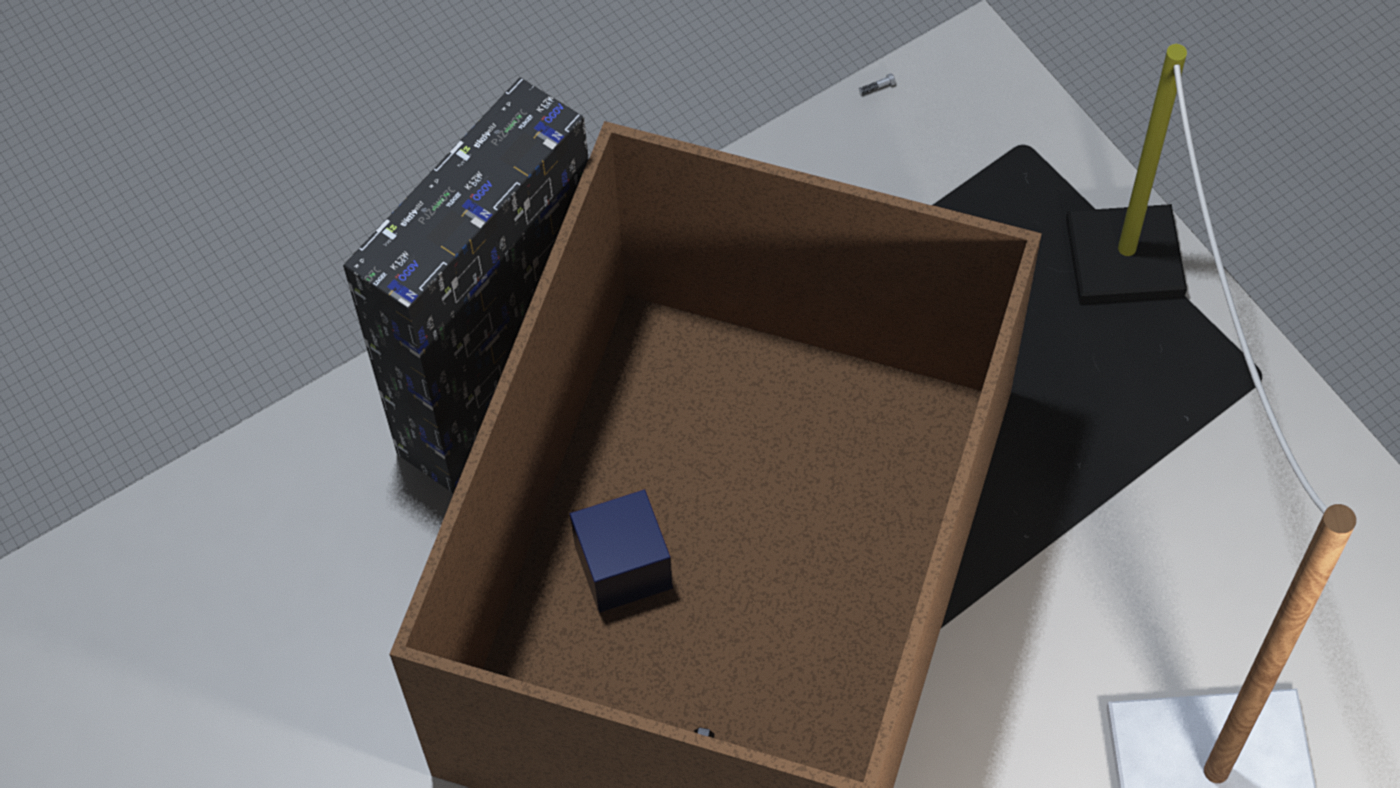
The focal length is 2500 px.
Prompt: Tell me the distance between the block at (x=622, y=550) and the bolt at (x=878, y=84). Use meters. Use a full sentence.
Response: In the real scene, the block at (x=622, y=550) and the bolt at (x=878, y=84) are separated by 0.46 m, point to point.

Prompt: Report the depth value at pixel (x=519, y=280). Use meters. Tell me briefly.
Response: The distance between the lens and pixel (x=519, y=280) is 1.68 m.

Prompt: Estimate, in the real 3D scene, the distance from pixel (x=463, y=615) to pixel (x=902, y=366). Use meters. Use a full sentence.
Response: In the real scene, pixel (x=463, y=615) and pixel (x=902, y=366) are separated by 0.40 m, point to point.

